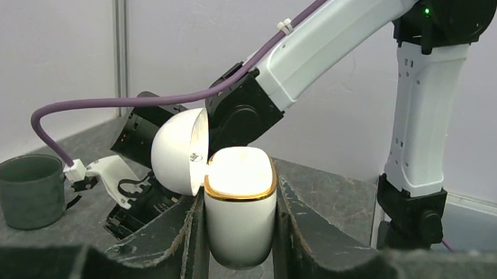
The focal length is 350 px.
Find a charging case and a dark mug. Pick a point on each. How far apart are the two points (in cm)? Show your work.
Charging case: at (239, 180), depth ≈ 10.7 cm
Dark mug: at (35, 193), depth ≈ 50.6 cm
Offset across the image ≈ 31.1 cm
Depth offset = 50.6 - 10.7 = 39.9 cm
Total distance = √(offset across the image² + depth offset²) = √(31.1² + 39.9²) = 50.6 cm
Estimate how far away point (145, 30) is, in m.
0.928
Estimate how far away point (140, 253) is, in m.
0.072
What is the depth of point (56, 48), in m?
0.788
